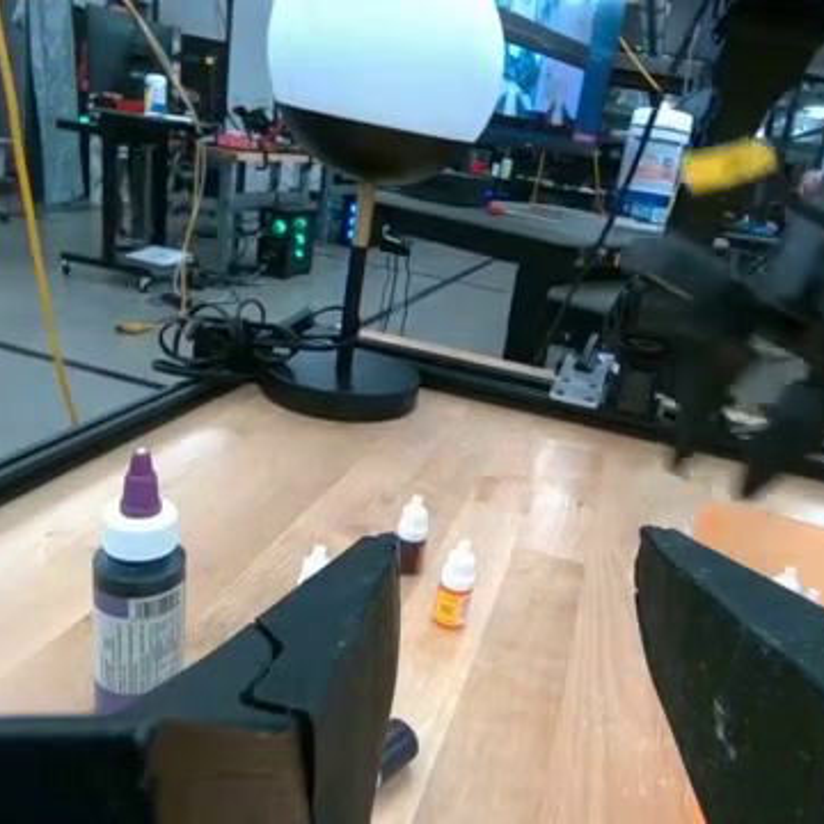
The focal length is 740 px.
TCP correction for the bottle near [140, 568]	left: 0.124 metres, then down: 0.091 metres
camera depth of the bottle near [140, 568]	0.277 metres
